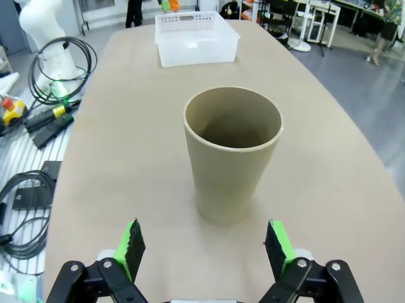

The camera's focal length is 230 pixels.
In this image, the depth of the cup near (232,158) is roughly 17.1 cm.
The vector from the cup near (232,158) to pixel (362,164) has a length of 32.9 cm.
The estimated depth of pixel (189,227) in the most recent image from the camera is 28.9 cm.
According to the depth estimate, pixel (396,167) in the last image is 142.9 cm from the camera.
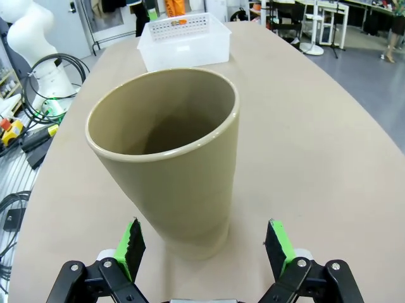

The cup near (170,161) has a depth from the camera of 9.2 cm.
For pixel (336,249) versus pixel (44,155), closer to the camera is pixel (336,249).
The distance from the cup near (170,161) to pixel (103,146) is 5.7 cm.
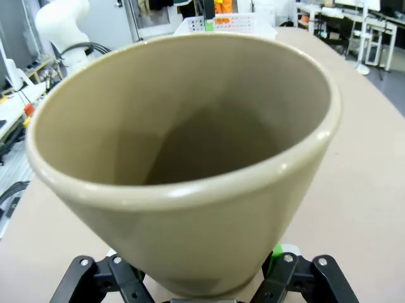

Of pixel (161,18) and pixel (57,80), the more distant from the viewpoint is pixel (161,18).
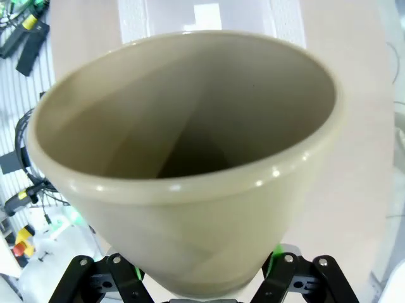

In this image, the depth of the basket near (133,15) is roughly 29.4 cm.
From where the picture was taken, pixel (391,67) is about 28.5 cm away.
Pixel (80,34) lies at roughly 30.2 cm from the camera.
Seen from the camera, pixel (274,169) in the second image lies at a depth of 28.0 cm.
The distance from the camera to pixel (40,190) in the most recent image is 52.7 cm.
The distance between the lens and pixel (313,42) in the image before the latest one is 54.8 cm.
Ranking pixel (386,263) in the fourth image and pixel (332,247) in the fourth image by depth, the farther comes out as pixel (386,263) in the fourth image.
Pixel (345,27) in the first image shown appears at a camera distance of 384.5 cm.
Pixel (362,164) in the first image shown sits 35.6 cm from the camera.
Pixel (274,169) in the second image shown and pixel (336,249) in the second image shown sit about 12.5 cm from each other.
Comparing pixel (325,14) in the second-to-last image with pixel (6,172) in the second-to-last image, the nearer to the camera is pixel (6,172) in the second-to-last image.
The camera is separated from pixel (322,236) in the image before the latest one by 17.5 cm.
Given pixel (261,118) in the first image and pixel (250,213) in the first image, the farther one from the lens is pixel (250,213) in the first image.
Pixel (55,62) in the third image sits 54.2 cm from the camera.
